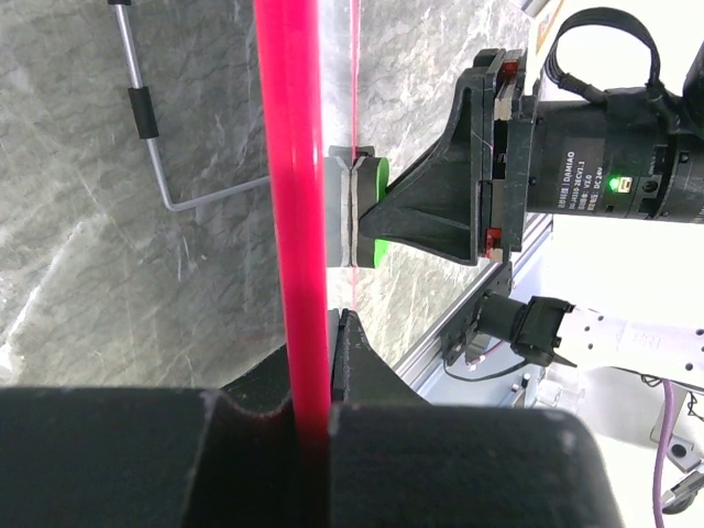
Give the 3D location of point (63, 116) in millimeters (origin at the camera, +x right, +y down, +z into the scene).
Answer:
(-145, -76, 215)

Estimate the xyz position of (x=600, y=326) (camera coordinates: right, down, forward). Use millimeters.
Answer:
(288, 68, 492)

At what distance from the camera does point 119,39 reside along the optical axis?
224 mm

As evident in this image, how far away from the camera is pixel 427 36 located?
410mm

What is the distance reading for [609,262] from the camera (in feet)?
2.579

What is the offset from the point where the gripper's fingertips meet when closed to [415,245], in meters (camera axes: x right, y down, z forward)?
(0.045, -0.030, 0.111)

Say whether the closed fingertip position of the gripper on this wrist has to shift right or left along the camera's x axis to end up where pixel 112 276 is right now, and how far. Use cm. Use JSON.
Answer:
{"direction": "left", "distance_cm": 13.5}

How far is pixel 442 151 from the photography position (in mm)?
215

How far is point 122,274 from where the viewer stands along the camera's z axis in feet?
0.843

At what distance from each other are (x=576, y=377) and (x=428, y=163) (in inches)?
38.64

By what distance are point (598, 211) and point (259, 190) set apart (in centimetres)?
21.8

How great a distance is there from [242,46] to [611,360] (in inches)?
18.87

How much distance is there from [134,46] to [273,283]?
18.4cm

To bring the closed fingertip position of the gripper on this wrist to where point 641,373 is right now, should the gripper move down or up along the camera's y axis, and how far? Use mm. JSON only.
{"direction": "down", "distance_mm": 95}

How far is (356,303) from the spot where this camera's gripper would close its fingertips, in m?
0.288

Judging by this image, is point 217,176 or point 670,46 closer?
point 217,176

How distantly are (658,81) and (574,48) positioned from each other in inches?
21.56

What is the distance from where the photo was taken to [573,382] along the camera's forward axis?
1.017 meters

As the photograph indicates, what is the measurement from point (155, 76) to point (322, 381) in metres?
0.239

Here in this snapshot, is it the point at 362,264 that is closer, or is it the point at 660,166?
the point at 660,166

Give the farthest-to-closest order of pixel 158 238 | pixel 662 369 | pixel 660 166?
pixel 662 369 > pixel 158 238 > pixel 660 166

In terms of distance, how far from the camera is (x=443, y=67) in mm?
442

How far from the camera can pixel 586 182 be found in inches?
7.78

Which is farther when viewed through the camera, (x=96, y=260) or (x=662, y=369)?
(x=662, y=369)

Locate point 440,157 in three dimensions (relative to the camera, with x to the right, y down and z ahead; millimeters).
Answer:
(46, -56, 220)

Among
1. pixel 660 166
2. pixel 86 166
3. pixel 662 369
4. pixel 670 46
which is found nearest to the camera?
pixel 660 166

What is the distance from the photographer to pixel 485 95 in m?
0.187
